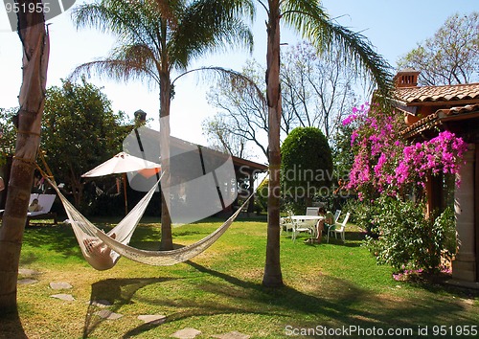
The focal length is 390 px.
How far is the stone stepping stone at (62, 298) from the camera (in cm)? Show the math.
Opposite edges: (50, 295), (74, 299)
Actual size ≈ 28.7 cm
Size in pixels = sqrt((74 - 50)^2 + (299 - 295)^2) = 24 px
Distance from the camera = focal length * actual size / size in pixels = 390 * 28.7 / 24 = 466.4 cm
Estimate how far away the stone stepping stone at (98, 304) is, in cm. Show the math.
Opposite edges: (87, 303), (112, 303)
Actual size ≈ 27.6 cm
Size in pixels = 112 - 87 = 25 px
Distance from the camera = focal length * actual size / size in pixels = 390 * 27.6 / 25 = 430.6 cm
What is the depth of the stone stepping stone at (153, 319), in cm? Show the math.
Opposite edges: (137, 318), (165, 318)
Actual size ≈ 28.4 cm
Size in pixels = 165 - 137 = 28 px
Distance from the camera = focal length * actual size / size in pixels = 390 * 28.4 / 28 = 395.6 cm
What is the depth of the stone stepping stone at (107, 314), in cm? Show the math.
Opposite edges: (95, 312), (122, 316)
Actual size ≈ 28.0 cm
Size in pixels = sqrt((122 - 95)^2 + (316 - 312)^2) = 27 px
Distance from the camera = focal length * actual size / size in pixels = 390 * 28.0 / 27 = 404.4 cm
